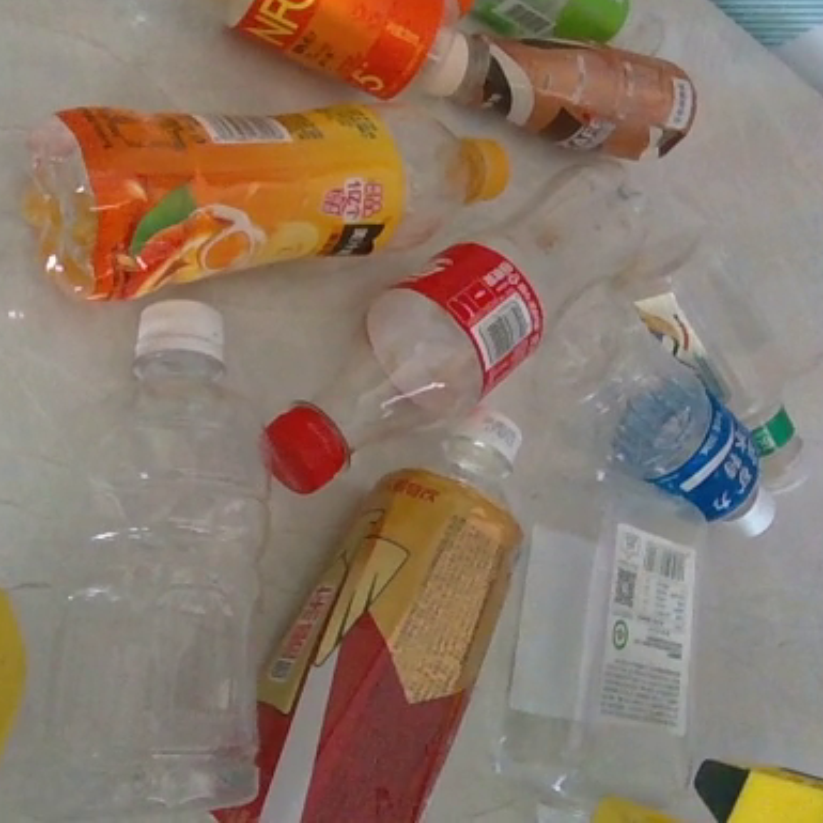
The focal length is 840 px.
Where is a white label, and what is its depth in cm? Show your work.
Pixel: (646, 661)
Endpoints: (640, 721), (661, 538)
Size in the image = sqrt((661 - 640)**2 + (721 - 538)**2) = 184 px
Actual size ~ 9.6 cm
Depth = focal length * actual size / size in the image = 840 * 9.6 / 184 = 43.8 cm
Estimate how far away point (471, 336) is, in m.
0.334
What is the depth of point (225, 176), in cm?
28.2
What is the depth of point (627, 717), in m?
0.432
